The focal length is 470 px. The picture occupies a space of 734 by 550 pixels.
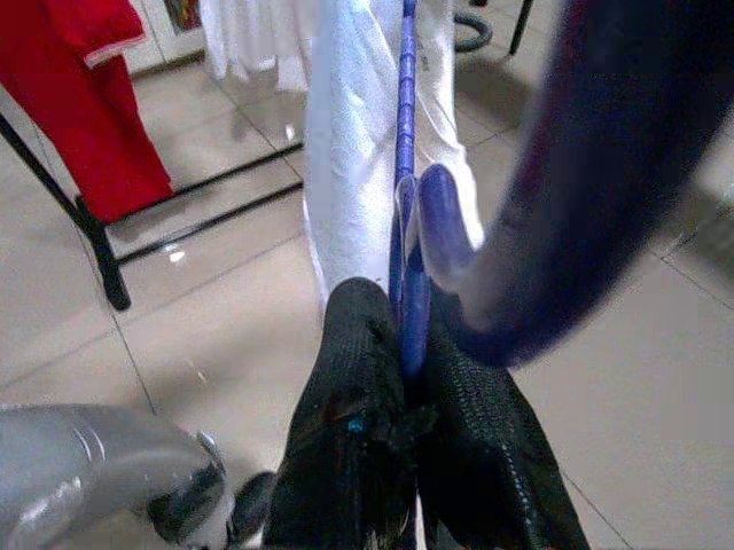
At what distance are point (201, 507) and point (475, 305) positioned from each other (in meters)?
0.55

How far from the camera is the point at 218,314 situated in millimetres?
952

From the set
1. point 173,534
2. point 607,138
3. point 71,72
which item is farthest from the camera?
point 71,72

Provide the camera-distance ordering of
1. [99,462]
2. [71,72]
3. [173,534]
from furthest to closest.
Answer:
[71,72]
[173,534]
[99,462]

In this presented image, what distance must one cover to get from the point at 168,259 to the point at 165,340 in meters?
0.21

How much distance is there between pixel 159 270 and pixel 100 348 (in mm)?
200

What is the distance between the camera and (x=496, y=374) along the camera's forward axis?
6.6 cm

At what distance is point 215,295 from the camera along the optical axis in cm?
98.0

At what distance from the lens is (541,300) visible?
0.184 feet

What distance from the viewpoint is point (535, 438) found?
0.06 m

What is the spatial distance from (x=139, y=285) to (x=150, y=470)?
0.67 m

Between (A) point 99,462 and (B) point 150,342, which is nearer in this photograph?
(A) point 99,462

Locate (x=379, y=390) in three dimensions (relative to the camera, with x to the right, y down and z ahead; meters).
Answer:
(0.002, 0.016, 0.064)

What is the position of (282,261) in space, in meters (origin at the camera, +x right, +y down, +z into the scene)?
(-0.184, -0.022, 1.020)

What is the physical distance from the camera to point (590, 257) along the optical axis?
5.3 cm

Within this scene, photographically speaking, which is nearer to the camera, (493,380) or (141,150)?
(493,380)

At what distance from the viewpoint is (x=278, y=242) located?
105.4cm

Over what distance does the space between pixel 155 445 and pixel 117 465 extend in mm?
60

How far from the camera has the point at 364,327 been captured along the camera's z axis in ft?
0.24

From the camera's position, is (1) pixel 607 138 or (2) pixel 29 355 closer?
(1) pixel 607 138

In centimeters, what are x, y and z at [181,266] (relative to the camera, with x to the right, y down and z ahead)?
(-41.0, -1.3, 103.2)

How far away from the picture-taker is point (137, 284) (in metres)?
1.01

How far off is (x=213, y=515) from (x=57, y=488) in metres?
0.26
